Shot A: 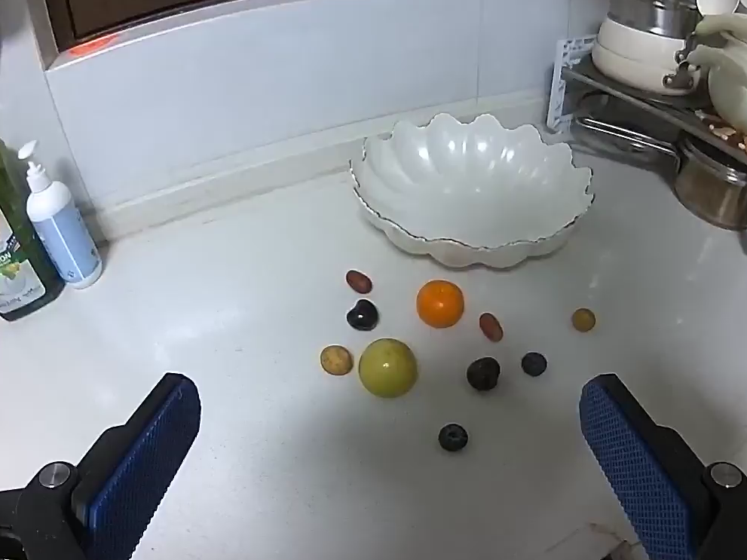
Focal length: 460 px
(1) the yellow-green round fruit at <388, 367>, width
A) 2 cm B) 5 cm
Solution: B) 5 cm
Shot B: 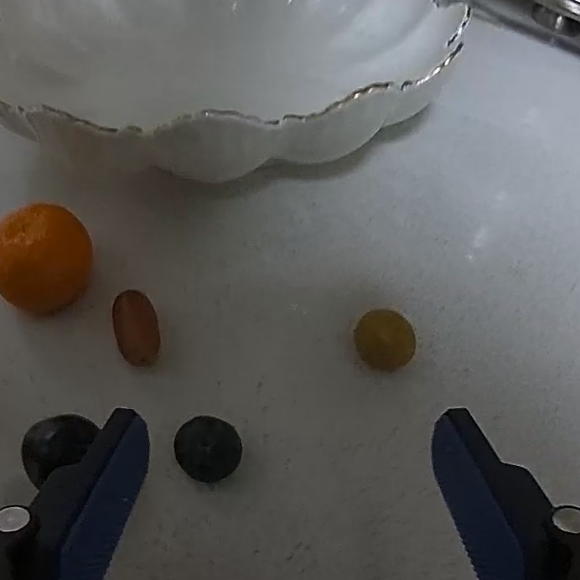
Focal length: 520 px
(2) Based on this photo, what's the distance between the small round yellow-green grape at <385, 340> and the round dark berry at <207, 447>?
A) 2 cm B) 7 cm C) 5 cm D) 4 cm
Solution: B) 7 cm
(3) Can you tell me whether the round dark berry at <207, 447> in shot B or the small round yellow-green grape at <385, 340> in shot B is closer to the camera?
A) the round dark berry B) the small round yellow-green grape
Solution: A) the round dark berry
